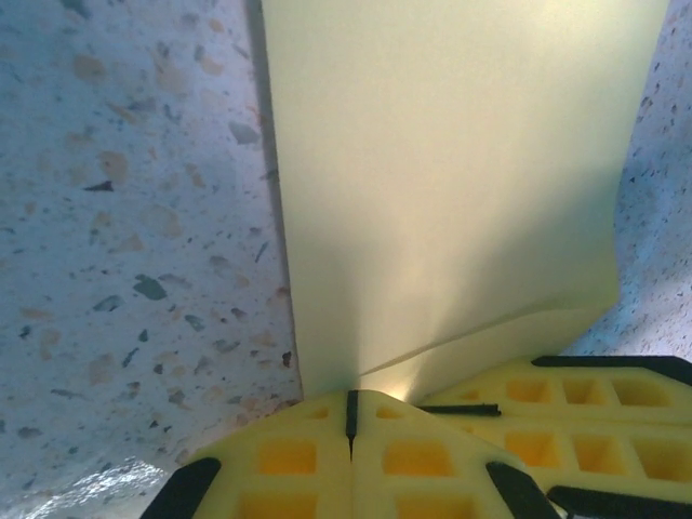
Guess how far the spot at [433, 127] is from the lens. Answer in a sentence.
The spot at [433, 127] is at a depth of 3.0 in.
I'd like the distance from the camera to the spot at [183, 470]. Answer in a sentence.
From the lens, the spot at [183, 470] is about 2.4 in away.
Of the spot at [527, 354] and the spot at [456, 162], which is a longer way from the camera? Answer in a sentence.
Between the spot at [456, 162] and the spot at [527, 354], the one that lies farther from the camera is the spot at [527, 354].
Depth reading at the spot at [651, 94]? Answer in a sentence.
The camera is separated from the spot at [651, 94] by 4.1 in.
